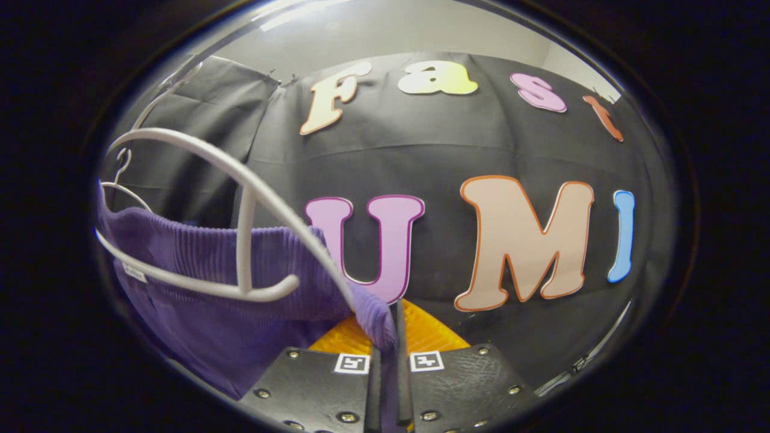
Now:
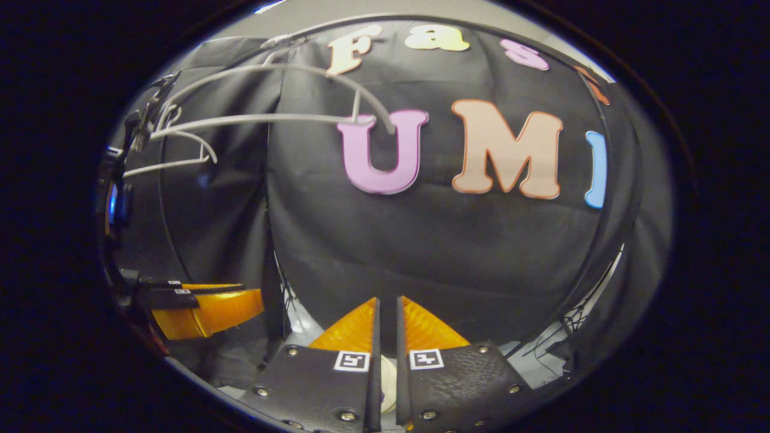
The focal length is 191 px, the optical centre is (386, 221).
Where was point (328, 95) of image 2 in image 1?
[301, 162]
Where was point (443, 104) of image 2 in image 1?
[447, 182]
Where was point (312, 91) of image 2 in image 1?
[285, 153]
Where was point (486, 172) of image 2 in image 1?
[501, 285]
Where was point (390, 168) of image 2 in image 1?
[369, 278]
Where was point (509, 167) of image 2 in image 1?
[531, 272]
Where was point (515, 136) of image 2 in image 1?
[542, 226]
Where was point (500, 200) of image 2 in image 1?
[513, 308]
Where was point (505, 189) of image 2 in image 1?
[522, 298]
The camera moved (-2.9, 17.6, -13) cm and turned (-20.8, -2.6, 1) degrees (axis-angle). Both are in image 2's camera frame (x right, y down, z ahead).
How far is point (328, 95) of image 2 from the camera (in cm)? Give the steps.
In image 1: (301, 162)
Lens distortion: too large to triangulate
Depth ≈ 56.1 cm
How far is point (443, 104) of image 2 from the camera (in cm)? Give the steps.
In image 1: (447, 182)
Lens distortion: too large to triangulate
Depth ≈ 44.8 cm
